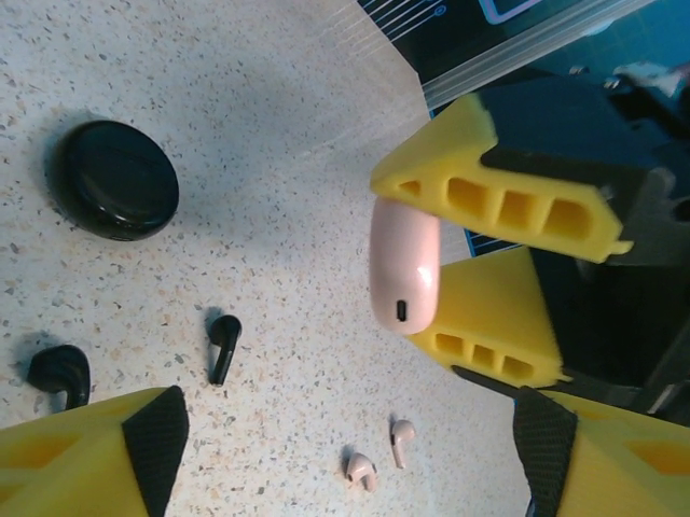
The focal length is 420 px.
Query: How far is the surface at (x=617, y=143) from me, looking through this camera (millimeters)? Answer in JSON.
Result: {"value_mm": 93}
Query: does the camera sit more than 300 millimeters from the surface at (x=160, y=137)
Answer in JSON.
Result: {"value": false}
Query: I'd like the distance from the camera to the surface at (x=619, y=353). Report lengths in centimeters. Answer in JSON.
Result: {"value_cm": 12.3}
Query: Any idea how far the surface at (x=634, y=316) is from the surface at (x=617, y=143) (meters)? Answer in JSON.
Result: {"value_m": 0.057}
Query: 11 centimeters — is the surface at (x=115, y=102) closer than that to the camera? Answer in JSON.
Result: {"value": false}
